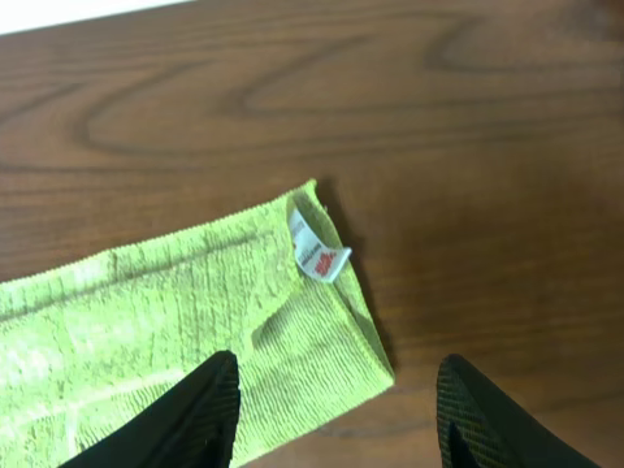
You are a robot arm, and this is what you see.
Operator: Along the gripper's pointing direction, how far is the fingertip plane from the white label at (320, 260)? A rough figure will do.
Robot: 11 cm.
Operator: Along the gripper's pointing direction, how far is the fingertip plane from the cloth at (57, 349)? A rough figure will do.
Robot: 8 cm.
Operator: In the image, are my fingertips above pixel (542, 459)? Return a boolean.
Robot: True.
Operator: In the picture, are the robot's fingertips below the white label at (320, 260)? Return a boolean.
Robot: True.
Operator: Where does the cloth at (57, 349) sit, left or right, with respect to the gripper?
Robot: Left, as far as I can tell.
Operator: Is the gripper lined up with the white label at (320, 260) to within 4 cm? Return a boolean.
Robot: true
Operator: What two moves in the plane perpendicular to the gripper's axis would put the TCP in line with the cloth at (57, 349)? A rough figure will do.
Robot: Move the gripper 13 cm to the left and 6 cm down.
